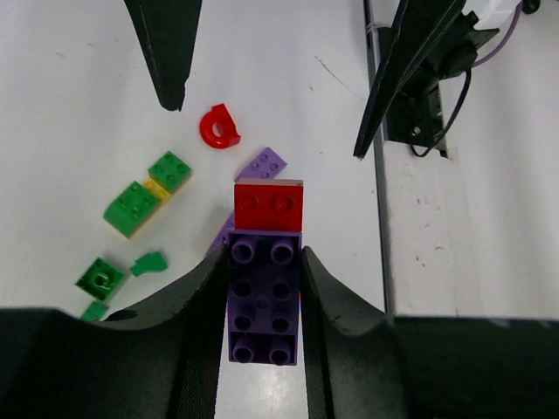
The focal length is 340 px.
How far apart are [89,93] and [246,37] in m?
0.219

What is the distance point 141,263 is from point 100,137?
15.3 centimetres

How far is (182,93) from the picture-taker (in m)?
0.164

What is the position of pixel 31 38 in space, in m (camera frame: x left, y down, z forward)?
(0.284, -0.199, 0.389)

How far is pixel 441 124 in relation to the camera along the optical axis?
20.19 inches

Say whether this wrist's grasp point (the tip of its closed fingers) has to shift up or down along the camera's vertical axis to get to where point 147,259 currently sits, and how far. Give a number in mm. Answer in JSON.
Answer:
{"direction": "down", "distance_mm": 30}

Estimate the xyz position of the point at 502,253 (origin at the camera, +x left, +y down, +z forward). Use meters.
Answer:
(-0.327, 0.061, 0.493)

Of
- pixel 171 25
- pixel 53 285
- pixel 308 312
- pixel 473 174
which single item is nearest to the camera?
pixel 308 312

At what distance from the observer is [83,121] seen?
1.238ft

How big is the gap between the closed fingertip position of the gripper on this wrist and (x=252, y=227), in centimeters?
1.4

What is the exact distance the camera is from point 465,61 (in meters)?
0.398

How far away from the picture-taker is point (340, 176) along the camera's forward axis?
1.458 ft

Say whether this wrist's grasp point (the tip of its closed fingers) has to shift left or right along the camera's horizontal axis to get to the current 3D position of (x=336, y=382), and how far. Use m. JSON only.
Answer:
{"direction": "right", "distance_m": 0.016}

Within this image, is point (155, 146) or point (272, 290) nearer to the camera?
point (272, 290)

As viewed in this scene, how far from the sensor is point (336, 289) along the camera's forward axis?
96mm

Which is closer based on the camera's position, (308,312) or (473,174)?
(308,312)

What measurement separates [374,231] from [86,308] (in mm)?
333

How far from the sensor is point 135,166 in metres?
0.378

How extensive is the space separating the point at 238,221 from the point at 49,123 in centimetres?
32.8

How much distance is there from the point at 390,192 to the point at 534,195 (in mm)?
271

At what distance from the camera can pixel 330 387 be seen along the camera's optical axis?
0.213ft

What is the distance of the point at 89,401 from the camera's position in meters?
0.046

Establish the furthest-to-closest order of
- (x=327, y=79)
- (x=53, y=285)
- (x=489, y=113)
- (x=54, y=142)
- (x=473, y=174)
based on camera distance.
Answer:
(x=489, y=113) > (x=473, y=174) > (x=327, y=79) > (x=54, y=142) > (x=53, y=285)

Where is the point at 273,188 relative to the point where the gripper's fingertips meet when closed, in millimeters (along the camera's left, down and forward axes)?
(-4, -28, 5)

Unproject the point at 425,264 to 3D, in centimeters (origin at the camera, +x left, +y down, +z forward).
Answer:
(-18.8, 6.8, 43.5)

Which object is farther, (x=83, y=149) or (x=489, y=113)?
(x=489, y=113)

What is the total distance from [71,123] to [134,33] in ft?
0.475
